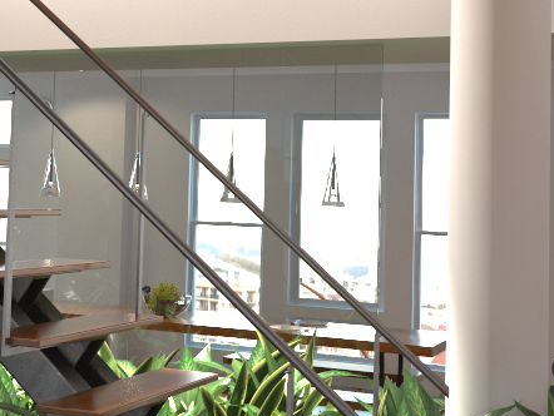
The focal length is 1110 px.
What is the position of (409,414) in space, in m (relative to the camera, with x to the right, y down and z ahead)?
(0.42, 0.66, 3.73)

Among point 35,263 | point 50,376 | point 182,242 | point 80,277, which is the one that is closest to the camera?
point 182,242

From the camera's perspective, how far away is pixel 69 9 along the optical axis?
5.25 m

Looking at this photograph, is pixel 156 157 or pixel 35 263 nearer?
pixel 35 263

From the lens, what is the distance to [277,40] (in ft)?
16.1

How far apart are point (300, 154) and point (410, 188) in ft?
15.2

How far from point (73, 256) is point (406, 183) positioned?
465 cm

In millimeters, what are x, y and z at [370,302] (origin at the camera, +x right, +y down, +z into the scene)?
(394, 402, 4913)

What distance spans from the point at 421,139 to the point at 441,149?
185 mm

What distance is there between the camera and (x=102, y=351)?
16.1 ft

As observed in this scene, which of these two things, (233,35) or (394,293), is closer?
(233,35)

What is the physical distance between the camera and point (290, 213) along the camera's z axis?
16.5 ft

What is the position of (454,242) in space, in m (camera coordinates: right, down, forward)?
(0.59, 0.11, 3.88)

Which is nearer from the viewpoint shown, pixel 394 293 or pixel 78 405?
pixel 78 405

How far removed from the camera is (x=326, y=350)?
4981 mm

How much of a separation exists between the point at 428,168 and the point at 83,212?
478 centimetres

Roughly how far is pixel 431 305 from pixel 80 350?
659 cm

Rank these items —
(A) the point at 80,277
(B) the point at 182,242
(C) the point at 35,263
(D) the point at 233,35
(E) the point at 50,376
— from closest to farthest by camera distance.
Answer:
1. (B) the point at 182,242
2. (E) the point at 50,376
3. (C) the point at 35,263
4. (D) the point at 233,35
5. (A) the point at 80,277

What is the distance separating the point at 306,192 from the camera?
16.4 ft

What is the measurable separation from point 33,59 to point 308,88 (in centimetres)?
147

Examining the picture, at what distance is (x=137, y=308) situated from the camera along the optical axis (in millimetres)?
3673

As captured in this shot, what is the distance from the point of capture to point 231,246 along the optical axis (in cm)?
513

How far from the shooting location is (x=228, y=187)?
3564 millimetres
